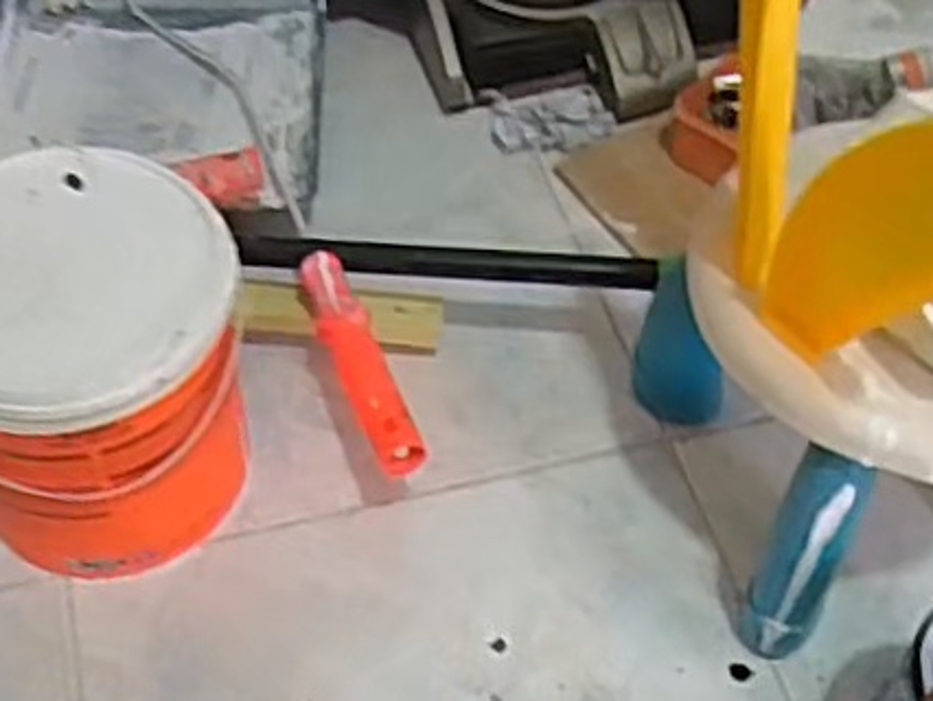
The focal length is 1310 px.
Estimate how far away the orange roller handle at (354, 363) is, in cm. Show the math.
Endpoints: (310, 254), (413, 472)
Real size: about 15.0 cm
Apparent size = sqrt((413 - 310)^2 + (472 - 254)^2) = 241 px
Distance from the camera = focal length * real size / apparent size = 1310 * 15.0 / 241 = 81.5 cm
